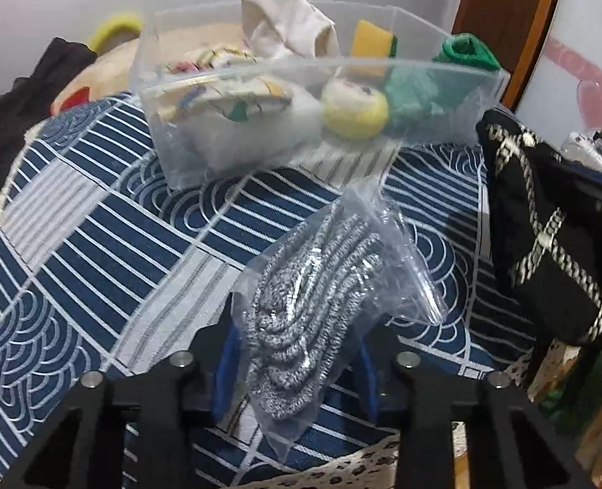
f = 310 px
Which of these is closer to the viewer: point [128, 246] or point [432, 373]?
Point [432, 373]
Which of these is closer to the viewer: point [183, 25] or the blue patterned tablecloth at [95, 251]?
The blue patterned tablecloth at [95, 251]
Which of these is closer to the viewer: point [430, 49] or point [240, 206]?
Point [240, 206]
